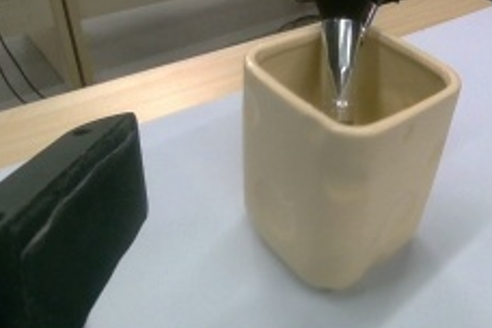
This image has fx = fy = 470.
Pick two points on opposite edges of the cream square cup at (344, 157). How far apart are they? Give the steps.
Real size ≈ 9.6 cm
Opposite edges: (243, 128), (432, 182)
Apparent size = √((432 - 243)² + (182 - 128)²) = 197 px
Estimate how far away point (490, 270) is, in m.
0.258
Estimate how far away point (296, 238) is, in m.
0.221
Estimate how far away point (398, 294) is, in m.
0.241
